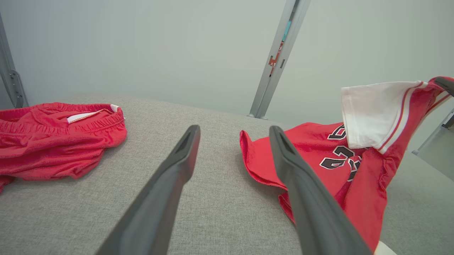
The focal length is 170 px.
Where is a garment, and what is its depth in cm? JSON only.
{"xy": [79, 135], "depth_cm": 20.8}
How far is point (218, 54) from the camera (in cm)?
64.8
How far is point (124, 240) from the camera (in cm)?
5.0
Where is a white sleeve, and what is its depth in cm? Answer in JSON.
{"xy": [383, 114], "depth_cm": 29.4}
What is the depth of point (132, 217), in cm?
5.6
